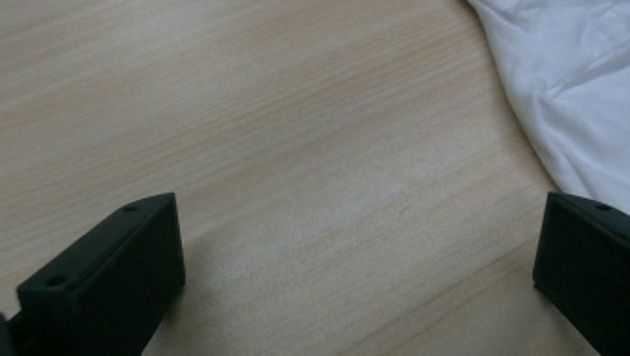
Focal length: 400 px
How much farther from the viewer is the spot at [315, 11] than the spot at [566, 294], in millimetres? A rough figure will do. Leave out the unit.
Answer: 68
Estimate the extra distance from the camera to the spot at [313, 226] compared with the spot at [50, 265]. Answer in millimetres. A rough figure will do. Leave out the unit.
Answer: 45
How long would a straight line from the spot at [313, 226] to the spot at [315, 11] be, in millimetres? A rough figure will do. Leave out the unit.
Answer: 83
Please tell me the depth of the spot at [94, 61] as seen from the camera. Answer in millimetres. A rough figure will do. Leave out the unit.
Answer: 135
